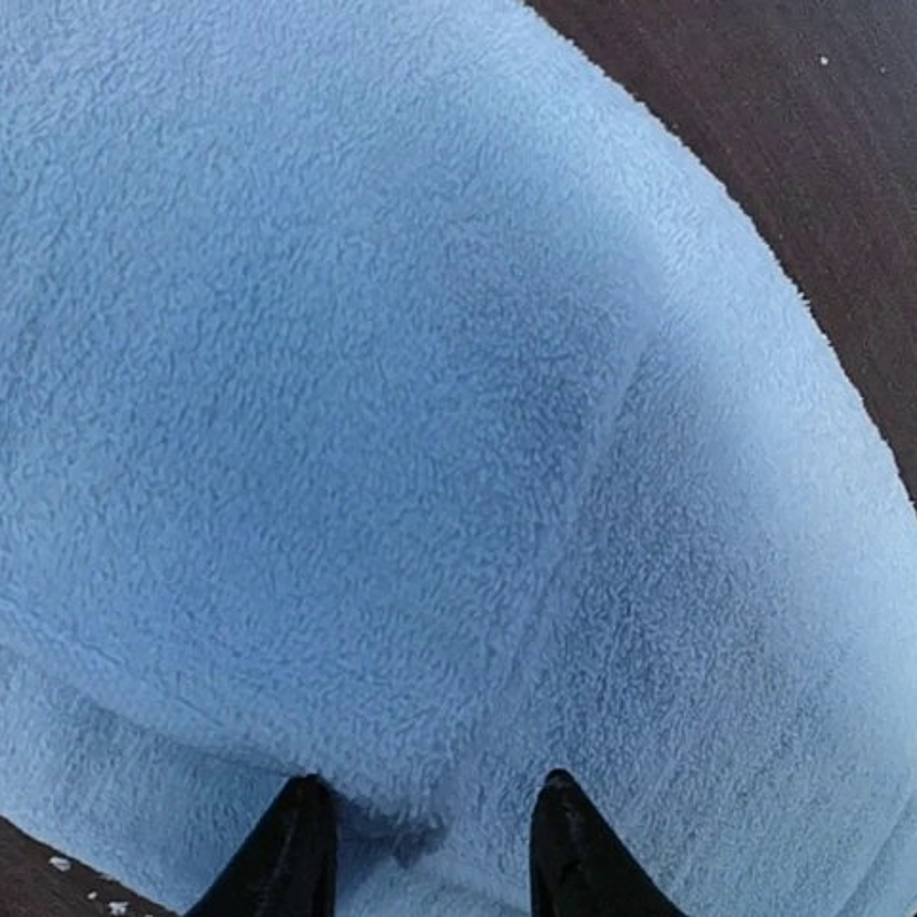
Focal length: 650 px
aim check on the towel at column 308, row 392, tolerance 3 cm
Answer yes or no.
Answer: No.
How far does the hand need to go straight ahead to be even with the towel at column 308, row 392?
Answer: ~3 cm.
